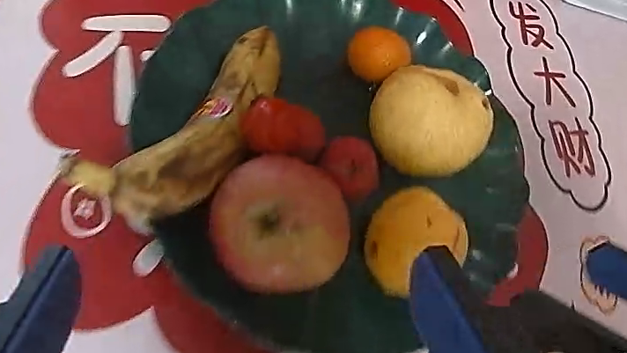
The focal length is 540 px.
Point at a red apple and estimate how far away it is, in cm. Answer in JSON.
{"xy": [279, 222], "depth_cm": 22.9}
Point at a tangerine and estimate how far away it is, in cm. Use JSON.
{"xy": [379, 52], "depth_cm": 31.5}
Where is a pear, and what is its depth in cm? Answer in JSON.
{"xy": [429, 118], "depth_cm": 27.1}
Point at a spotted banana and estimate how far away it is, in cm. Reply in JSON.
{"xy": [206, 124], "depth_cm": 26.4}
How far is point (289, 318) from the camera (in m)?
0.25
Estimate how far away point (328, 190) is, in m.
0.24
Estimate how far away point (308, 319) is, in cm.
25.2
